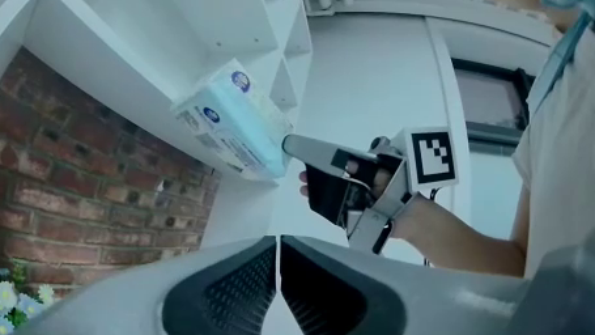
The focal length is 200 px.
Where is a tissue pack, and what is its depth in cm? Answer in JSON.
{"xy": [230, 115], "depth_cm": 17.4}
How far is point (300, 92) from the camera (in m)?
0.818
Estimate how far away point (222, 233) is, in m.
0.665
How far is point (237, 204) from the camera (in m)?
0.694
